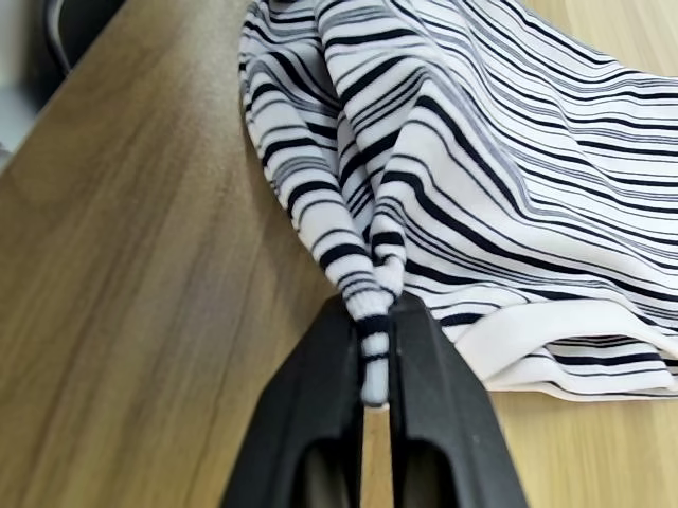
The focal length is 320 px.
Q: More than 300 mm between the camera and point x=625, y=277? Answer yes or no.
A: no
Q: Could you estimate how far point x=236, y=305 is from the camera?
A: Roughly 104 mm from the viewpoint.
Q: what is distance of point x=561, y=230 to the camera
A: Roughly 146 mm.
Q: Determine the distance from point x=236, y=305 to point x=363, y=101.
A: approx 83 mm
Q: Is point x=403, y=71 set back farther from the camera than point x=157, y=412? Answer yes or no.
A: yes
Q: If I drew a straight line from point x=273, y=38 to point x=625, y=277, how long would it be?
A: 195 mm
